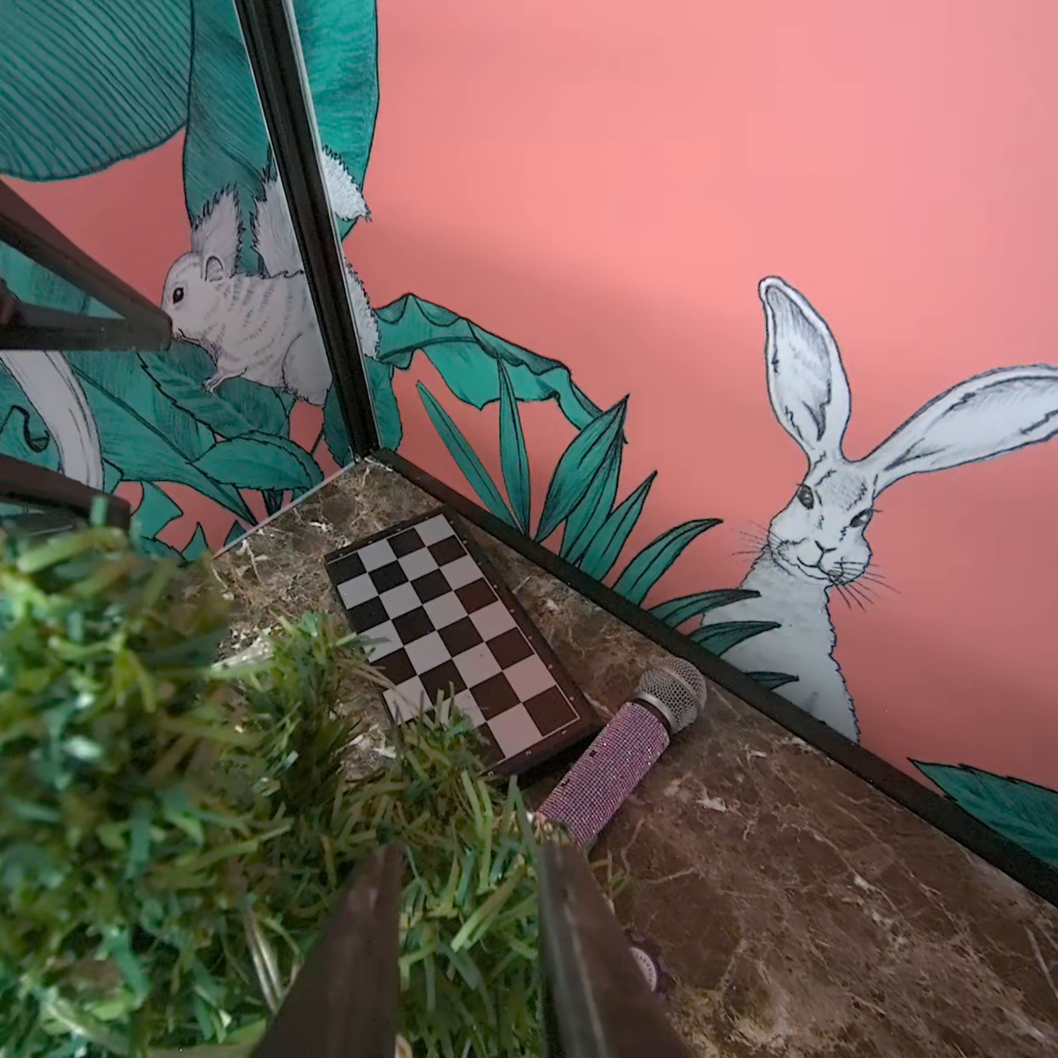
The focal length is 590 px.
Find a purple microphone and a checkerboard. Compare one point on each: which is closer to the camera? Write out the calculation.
Purple microphone: at (664, 707), depth ≈ 44.3 cm
Checkerboard: at (441, 619), depth ≈ 53.1 cm
Comparison: 44.3 < 53.1
Closer: purple microphone
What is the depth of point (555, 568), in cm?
63.2
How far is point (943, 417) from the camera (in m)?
0.33
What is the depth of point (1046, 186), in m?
0.26
